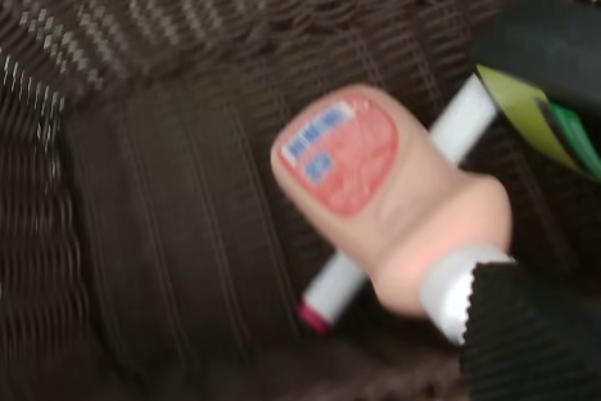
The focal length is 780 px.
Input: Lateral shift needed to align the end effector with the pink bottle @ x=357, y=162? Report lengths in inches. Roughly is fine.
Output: 2 in to the right
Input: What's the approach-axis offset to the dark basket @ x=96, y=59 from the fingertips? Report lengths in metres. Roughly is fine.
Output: roughly 0.21 m
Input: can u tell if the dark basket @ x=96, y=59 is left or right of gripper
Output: left
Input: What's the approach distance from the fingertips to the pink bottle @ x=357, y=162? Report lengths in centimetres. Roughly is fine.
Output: roughly 14 cm
